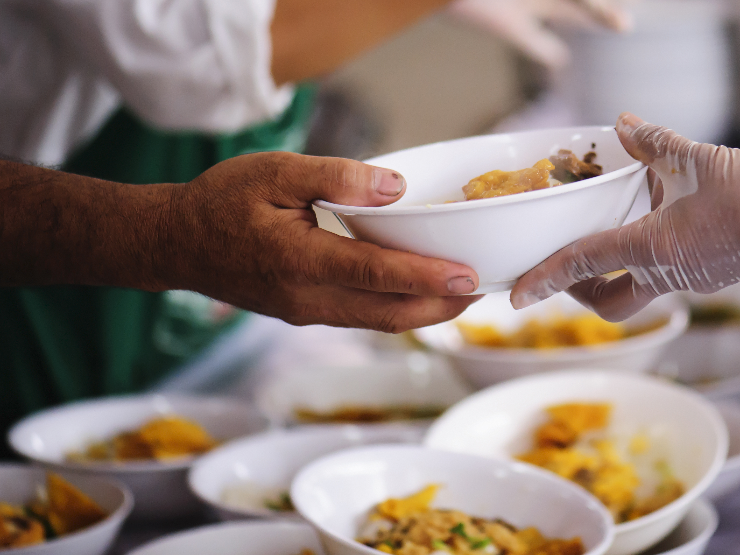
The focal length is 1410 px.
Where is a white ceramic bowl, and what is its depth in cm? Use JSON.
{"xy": [502, 216], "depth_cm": 68.0}
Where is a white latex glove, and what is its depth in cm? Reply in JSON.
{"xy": [682, 228], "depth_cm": 69.3}
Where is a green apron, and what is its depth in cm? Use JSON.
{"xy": [114, 319], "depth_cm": 114.1}
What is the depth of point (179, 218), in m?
0.720
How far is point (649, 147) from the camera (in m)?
0.706
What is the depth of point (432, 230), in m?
0.682
